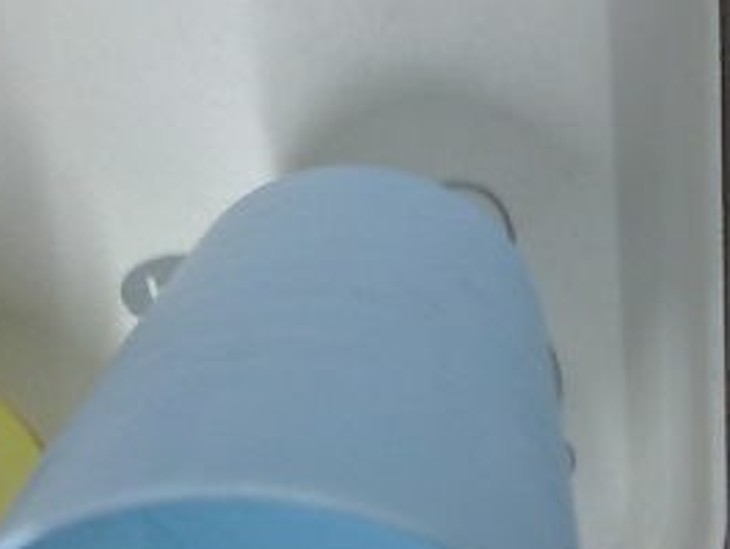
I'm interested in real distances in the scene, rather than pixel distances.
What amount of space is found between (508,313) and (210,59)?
4.31 inches

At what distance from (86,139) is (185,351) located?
12.9 cm

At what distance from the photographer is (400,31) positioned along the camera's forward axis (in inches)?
9.88

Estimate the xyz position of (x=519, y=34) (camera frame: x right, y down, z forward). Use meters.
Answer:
(0.030, -0.047, 0.247)

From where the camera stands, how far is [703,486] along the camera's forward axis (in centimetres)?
26.5

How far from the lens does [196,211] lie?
0.881 feet

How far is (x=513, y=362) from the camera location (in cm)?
16.4

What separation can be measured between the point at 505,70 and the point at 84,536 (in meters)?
0.127

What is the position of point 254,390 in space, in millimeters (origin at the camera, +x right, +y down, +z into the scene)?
(-11, 12, 137)

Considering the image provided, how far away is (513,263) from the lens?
19.3 cm

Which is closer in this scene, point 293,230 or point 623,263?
point 293,230

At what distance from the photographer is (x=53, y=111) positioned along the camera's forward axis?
266 millimetres

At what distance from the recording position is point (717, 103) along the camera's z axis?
24.7 cm

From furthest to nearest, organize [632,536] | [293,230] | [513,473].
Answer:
[632,536], [293,230], [513,473]

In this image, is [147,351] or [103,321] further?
[103,321]

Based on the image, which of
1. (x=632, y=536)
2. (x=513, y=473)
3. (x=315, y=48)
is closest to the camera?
(x=513, y=473)

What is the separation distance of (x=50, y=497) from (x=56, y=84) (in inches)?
5.83

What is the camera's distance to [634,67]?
246mm

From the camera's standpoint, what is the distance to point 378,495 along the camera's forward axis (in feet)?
0.410

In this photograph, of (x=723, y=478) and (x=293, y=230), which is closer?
(x=293, y=230)

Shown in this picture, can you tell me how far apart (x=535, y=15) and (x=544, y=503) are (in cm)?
12.9

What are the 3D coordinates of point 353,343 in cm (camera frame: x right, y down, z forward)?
(-0.1, 0.8, 14.6)
